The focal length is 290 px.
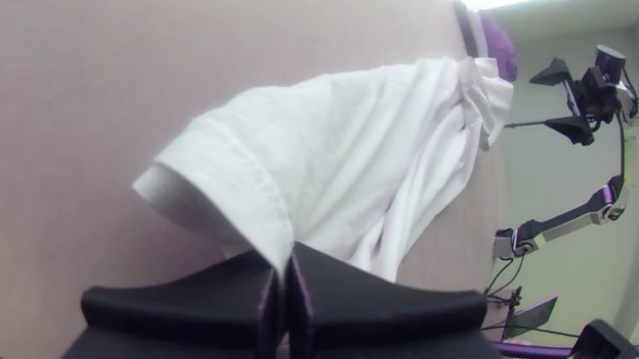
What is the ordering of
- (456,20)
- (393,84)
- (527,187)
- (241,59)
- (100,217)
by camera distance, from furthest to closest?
(527,187) → (456,20) → (393,84) → (241,59) → (100,217)

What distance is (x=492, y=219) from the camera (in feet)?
2.188

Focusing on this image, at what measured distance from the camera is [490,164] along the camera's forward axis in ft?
2.179

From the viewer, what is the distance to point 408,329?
4.0 cm

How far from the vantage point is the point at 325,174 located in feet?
0.522

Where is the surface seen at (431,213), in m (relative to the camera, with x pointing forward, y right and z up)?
(0.295, 0.121, -0.036)

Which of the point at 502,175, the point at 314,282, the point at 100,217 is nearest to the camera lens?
the point at 314,282

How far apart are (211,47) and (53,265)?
130 mm

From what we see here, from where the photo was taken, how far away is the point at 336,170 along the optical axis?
0.167 m

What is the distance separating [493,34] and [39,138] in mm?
790

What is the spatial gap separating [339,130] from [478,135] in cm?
29.8

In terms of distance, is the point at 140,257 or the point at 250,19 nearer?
the point at 140,257

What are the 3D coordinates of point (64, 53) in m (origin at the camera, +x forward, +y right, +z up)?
(0.079, -0.106, 0.054)

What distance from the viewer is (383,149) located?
20.7cm

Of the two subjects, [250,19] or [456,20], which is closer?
[250,19]

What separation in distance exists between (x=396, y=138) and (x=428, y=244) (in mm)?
160

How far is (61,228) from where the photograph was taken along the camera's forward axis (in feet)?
0.262

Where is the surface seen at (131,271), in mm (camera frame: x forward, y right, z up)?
(101, -79, -40)

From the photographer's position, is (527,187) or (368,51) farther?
(527,187)

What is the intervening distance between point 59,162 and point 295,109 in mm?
110

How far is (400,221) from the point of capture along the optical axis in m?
0.212

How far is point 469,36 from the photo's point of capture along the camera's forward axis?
0.569m

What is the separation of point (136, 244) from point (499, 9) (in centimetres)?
149.9
